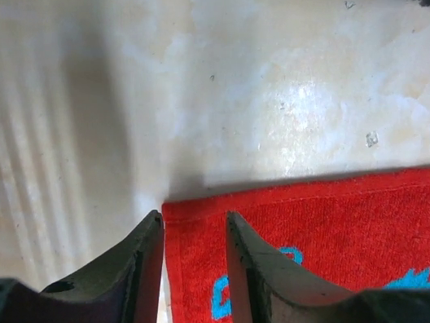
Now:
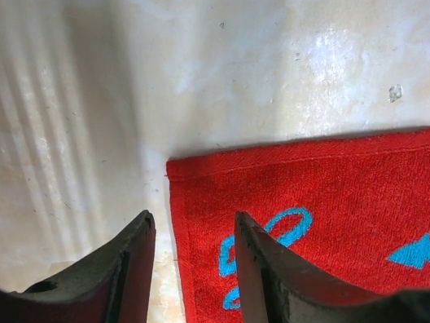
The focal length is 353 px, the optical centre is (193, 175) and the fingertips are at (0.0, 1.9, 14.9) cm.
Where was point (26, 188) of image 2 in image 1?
[14, 235]
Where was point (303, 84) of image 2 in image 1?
[288, 131]
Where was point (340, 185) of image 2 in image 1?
[328, 224]
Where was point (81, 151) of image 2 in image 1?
[72, 196]
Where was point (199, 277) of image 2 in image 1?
[191, 321]
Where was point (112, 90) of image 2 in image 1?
[107, 138]
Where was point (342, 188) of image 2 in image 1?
[330, 227]
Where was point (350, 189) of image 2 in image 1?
[337, 228]
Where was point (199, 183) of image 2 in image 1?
[194, 226]
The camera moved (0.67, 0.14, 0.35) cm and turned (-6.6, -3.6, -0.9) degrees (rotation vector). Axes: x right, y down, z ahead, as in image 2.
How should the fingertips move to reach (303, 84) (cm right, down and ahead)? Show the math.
Match in image 1: (288, 131)
Lens distortion: small
With the camera's turn undone = (288, 131) rotated by (6.6, 3.6, 0.9) degrees = (316, 89)
Shift in x = 316 − 303 = 13 px
Pixels from centre = 316 − 193 = 123 px
Depth = (focal length × move right − pixels from centre × move ahead) ÷ shift = (353 × 0.67 − 123 × 0.35) ÷ 13 = (236.51 − 43.05) ÷ 13 = 193.46 ÷ 13 = 14.9 cm
Right of the camera = (x − centre x) × depth ÷ focal length = (303 − 193) × 14.9 ÷ 353 = 4.6 cm
Down from the camera = (y − centre y) × depth ÷ focal length = (84 − 175) × 14.9 ÷ 353 = -3.8 cm
Offset = (right, down, depth) − fingertips = (4.6, -3.8, 14.9) − (0.0, 1.9, 14.9) = (4.6, -5.7, 0.0) cm
Between the fingers? no
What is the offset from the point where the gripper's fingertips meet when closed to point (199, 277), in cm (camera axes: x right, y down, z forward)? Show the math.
Match in image 1: (191, 321)
Lens distortion: small
With the camera's turn undone = (191, 321) rotated by (6.6, 3.6, 0.9) degrees = (211, 276)
Shift in x = 211 − 199 = 12 px
Pixels from centre = 211 − 193 = 18 px
Depth = (focal length × move right − pixels from centre × move ahead) ÷ shift = (353 × 0.67 − 18 × 0.35) ÷ 12 = (236.51 − 6.3) ÷ 12 = 230.21 ÷ 12 = 19.2 cm
Right of the camera = (x − centre x) × depth ÷ focal length = (199 − 193) × 19.2 ÷ 353 = 0.3 cm
Down from the camera = (y − centre y) × depth ÷ focal length = (277 − 175) × 19.2 ÷ 353 = 5.5 cm
Offset = (right, down, depth) − fingertips = (0.3, 5.5, 19.2) − (0.0, 1.9, 14.9) = (0.3, 3.6, 4.3) cm
Between the fingers? no
